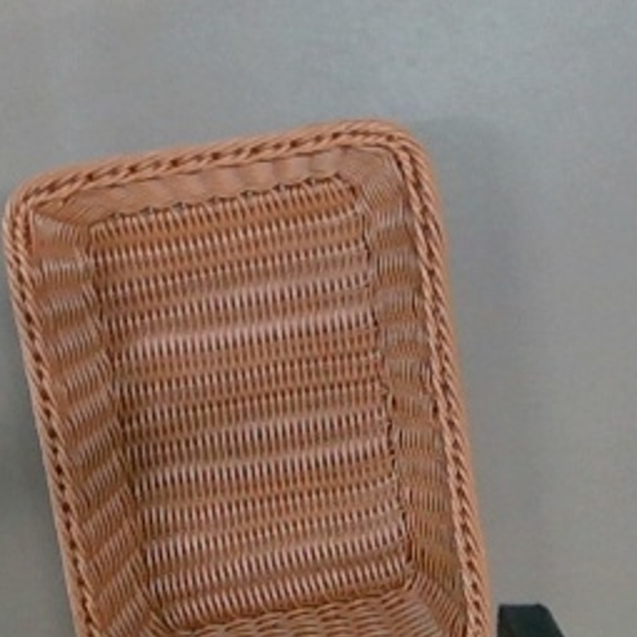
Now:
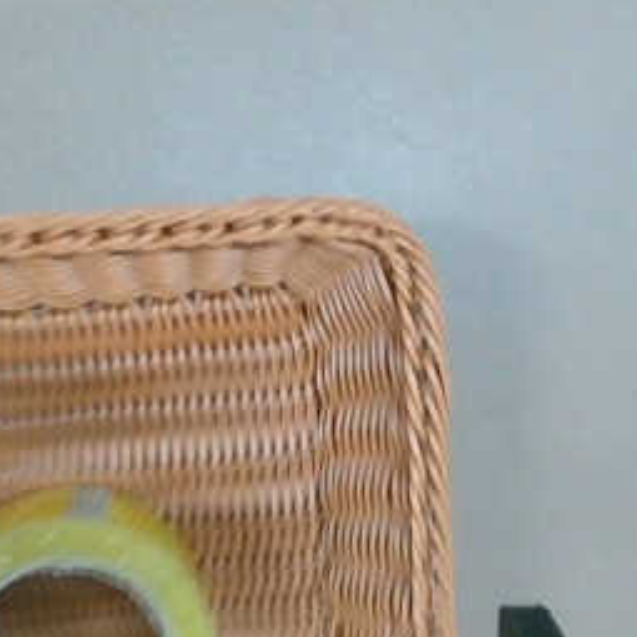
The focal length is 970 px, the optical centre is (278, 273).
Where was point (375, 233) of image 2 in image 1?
[388, 139]
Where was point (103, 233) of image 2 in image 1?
[215, 155]
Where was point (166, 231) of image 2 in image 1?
[253, 150]
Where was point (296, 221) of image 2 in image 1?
[335, 136]
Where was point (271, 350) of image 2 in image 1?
[333, 220]
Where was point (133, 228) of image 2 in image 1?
[233, 151]
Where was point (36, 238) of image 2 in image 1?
[174, 163]
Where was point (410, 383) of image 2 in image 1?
[418, 234]
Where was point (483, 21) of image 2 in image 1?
out of view
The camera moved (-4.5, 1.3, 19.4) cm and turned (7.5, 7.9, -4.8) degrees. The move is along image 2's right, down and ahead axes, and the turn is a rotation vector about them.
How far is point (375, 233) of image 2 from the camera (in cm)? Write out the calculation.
Match in image 1: (388, 139)
Lens distortion: small
Without the rotation = (388, 139) rotated by (-7.5, -7.9, 4.8) degrees = (259, 271)
Disparity in x = 259 - 375 = -116 px
Pixels from centre = 259 - 278 = -19 px
Depth = (focal length · move right - pixels from centre · move ahead) / disparity = (970 · (-4.5) - (-19) · 19.4) / (-116) = (-4365 - (-368.6)) / (-116) = -3996.4 / (-116) = 34.5 cm
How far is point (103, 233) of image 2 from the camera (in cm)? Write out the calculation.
Match in image 1: (215, 155)
Lens distortion: small
Without the rotation = (215, 155) rotated by (-7.5, -7.9, 4.8) degrees = (85, 271)
Disparity in y = 271 - 233 = 38 px
Pixels from centre = 271 - 273 = -2 px
Depth = (focal length · move down - pixels from centre · move ahead) / disparity = (970 · 1.3 - (-2) · 19.4) / 38 = (1261 - (-38.8)) / 38 = 1299.8 / 38 = 34.2 cm
